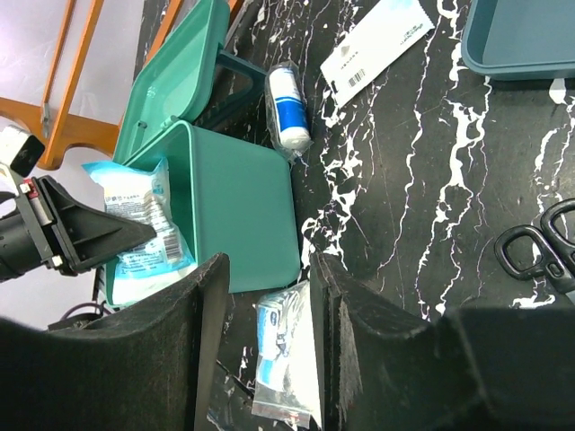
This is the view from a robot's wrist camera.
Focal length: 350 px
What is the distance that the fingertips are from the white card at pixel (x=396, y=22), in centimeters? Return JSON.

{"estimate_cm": 26}

